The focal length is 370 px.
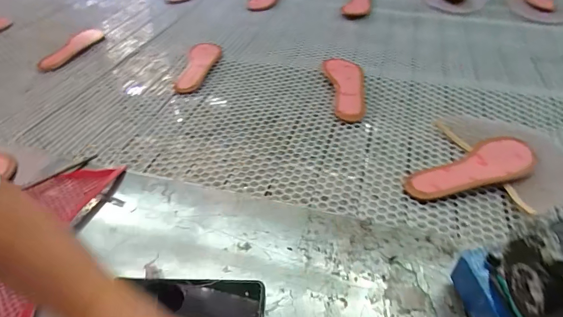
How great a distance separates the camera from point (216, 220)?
1.522 feet

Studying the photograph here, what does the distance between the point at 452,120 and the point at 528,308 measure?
424mm

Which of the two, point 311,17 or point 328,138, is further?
point 311,17

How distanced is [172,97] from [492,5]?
0.90 metres

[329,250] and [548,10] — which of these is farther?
[548,10]

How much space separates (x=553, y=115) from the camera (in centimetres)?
65.4

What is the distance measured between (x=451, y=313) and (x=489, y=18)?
2.831 feet

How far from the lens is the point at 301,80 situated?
0.76 meters

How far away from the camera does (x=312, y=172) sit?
565 millimetres

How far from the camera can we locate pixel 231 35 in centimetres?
100.0

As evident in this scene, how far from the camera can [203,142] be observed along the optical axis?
2.046 ft

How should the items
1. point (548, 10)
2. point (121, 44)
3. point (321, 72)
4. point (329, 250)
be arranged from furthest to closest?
point (548, 10)
point (121, 44)
point (321, 72)
point (329, 250)

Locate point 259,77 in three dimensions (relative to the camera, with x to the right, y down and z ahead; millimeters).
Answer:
(-46, -170, 780)

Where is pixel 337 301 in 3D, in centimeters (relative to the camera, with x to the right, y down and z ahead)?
(5.8, 14.9, 38.9)

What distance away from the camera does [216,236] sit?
1.478 ft

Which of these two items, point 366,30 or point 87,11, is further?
point 87,11

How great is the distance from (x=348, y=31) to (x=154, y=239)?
732mm

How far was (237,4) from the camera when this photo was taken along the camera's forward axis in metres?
1.22

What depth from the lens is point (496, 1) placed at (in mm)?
1054

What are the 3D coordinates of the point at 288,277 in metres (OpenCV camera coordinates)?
(0.008, 0.131, 0.408)

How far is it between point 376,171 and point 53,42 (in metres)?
0.80

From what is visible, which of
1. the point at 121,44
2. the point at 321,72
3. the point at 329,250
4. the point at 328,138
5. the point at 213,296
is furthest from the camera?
the point at 121,44

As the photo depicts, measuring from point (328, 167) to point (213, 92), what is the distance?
0.30m
